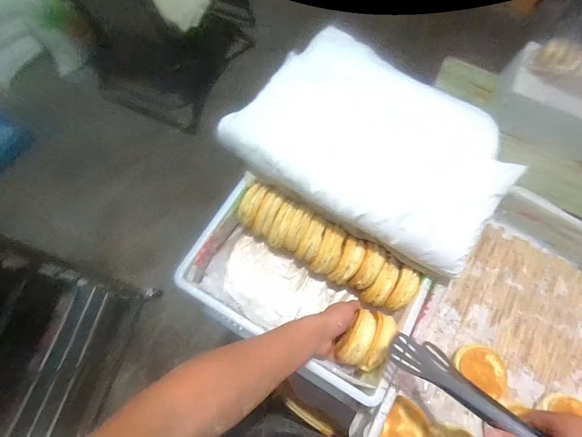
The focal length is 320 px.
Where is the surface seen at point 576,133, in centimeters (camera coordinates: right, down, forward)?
(106.2, -31.7, 117.8)

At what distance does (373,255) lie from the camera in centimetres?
60.6

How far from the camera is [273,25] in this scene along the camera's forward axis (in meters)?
2.18

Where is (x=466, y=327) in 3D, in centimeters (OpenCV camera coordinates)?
(37.1, 23.0, 66.9)

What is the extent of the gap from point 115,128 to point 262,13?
1.28m

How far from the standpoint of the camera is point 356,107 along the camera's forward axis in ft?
2.30

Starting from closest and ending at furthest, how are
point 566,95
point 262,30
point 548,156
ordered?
point 566,95 < point 548,156 < point 262,30

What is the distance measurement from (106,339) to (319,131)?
513 mm

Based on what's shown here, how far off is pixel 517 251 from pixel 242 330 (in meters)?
0.64

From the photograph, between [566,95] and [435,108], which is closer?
[435,108]

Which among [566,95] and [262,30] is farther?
[262,30]

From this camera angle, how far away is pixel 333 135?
65.7cm

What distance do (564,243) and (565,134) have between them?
29.37 inches

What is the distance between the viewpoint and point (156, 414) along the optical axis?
0.30m

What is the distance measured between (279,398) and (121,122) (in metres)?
1.45

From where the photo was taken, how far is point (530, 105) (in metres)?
1.22

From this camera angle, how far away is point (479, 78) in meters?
1.37

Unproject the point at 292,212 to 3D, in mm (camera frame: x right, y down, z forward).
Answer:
(4, -12, 642)

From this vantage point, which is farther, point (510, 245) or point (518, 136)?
point (518, 136)

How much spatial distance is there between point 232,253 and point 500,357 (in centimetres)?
59.0

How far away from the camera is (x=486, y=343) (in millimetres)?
657

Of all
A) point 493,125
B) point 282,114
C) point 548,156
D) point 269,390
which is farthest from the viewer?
point 548,156

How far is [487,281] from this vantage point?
0.71 meters
